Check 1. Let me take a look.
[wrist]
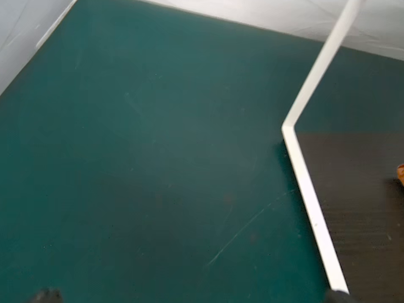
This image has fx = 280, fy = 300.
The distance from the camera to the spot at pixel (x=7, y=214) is 22.6cm.
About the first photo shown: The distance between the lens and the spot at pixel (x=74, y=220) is 22.9cm.
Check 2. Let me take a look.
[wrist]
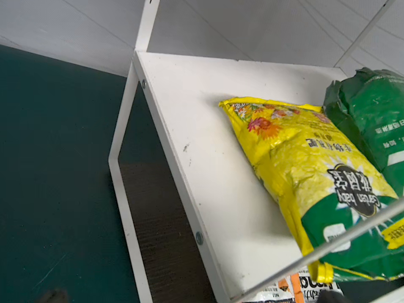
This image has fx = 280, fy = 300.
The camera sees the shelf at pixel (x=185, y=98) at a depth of 23.4cm.
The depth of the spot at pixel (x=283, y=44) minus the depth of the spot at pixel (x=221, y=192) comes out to 31.2cm.
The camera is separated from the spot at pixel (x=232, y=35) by 48.2cm.
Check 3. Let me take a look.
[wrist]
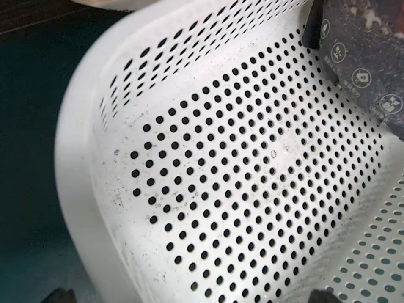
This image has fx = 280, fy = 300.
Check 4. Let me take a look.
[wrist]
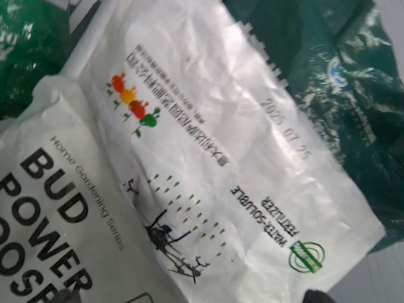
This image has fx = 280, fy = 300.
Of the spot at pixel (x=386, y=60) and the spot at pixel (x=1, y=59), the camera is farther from the spot at pixel (x=386, y=60).
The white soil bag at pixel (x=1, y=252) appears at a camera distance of 13.7cm.
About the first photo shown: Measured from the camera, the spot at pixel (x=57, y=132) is 27.3cm away.
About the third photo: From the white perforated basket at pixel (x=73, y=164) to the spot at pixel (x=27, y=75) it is 11.0cm.
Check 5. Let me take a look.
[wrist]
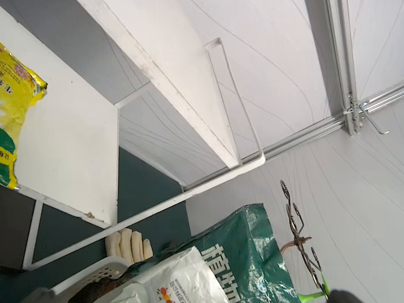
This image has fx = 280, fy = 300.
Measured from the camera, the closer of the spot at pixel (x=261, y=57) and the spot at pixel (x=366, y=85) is the spot at pixel (x=261, y=57).
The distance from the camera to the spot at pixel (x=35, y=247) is 41.9cm.
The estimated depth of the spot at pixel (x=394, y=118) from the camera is 83.3cm.
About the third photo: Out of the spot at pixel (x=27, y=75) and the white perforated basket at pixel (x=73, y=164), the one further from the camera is the spot at pixel (x=27, y=75).
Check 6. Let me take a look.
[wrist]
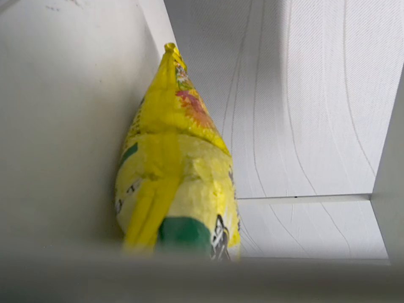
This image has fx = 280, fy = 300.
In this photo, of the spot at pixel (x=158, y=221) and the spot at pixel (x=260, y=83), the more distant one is the spot at pixel (x=260, y=83).
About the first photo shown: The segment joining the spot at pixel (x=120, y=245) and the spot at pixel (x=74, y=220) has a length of 4.4cm.
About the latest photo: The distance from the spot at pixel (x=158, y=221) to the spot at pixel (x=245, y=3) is 29.9cm.
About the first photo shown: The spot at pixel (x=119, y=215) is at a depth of 23.6cm.
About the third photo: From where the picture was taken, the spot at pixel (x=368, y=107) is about 26.2cm away.
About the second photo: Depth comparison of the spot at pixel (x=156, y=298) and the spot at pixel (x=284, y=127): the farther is the spot at pixel (x=156, y=298).
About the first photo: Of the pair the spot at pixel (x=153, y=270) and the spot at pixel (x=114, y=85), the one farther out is the spot at pixel (x=114, y=85).
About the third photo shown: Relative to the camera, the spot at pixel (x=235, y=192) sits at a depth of 22.8cm.
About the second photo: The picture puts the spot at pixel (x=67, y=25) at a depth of 44.1cm.
